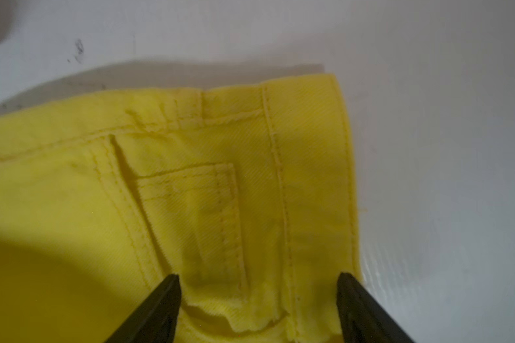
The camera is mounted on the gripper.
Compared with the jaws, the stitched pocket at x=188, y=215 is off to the left.
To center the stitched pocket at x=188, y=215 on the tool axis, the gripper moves 30 mm to the left and 25 mm up.
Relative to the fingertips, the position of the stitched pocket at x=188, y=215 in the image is higher.
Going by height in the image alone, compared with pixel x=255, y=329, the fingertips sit higher.
